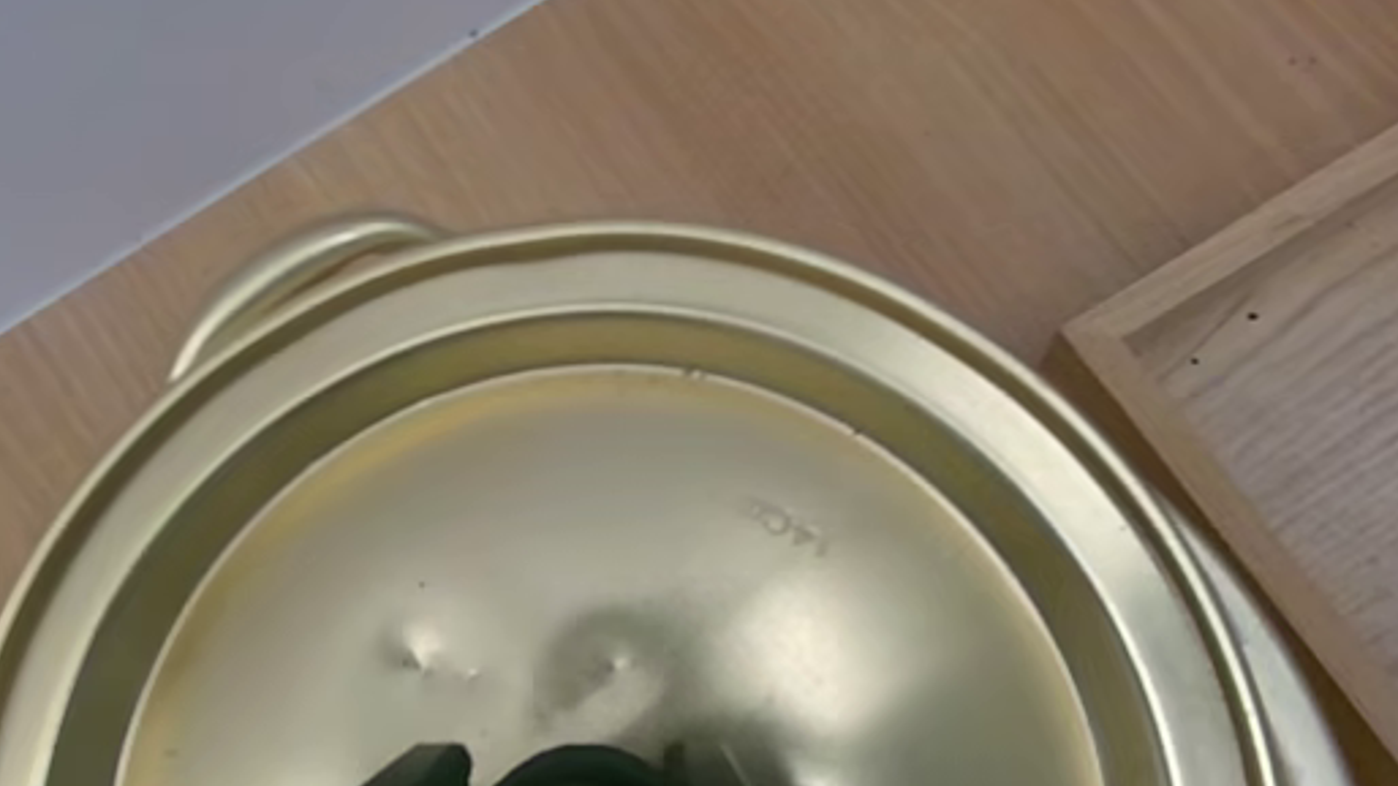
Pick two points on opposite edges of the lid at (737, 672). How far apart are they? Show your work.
Real size: about 16.2 cm
Opposite edges: (27, 579), (1262, 741)
Size in the image = sqrt((1262 - 27)^2 + (741 - 579)^2) = 1246 px
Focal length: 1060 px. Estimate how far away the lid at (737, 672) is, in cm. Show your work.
Depth = focal length * real size / size in the image = 1060 * 16.2 / 1246 = 13.8 cm
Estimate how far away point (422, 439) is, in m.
0.148
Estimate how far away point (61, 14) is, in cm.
27.9
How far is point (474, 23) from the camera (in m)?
0.259
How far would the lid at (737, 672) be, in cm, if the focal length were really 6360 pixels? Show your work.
Depth = focal length * real size / size in the image = 6360 * 16.2 / 1246 = 82.7 cm
